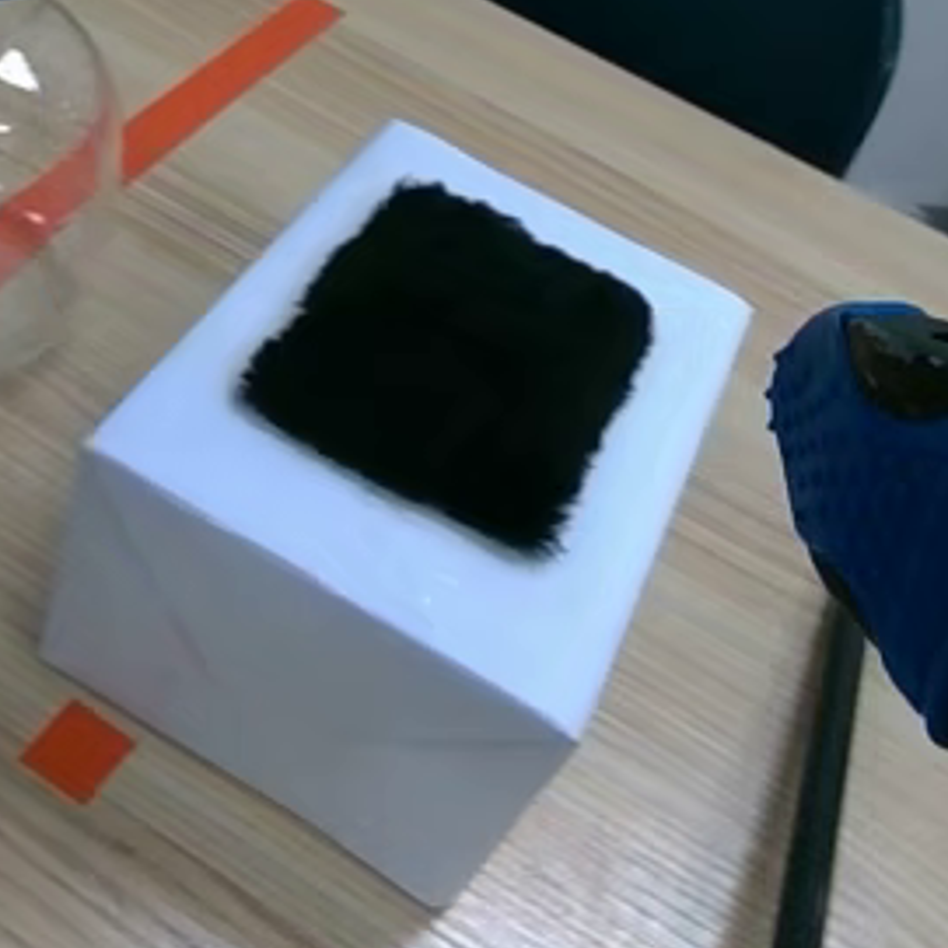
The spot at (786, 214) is 0 millimeters above the work surface.
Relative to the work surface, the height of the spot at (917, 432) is 231 millimeters.
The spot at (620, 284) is 86 millimeters above the work surface.
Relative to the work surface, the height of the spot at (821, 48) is 28 millimeters.
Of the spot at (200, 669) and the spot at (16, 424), the spot at (16, 424) is lower.
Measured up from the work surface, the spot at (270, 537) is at 80 millimeters.
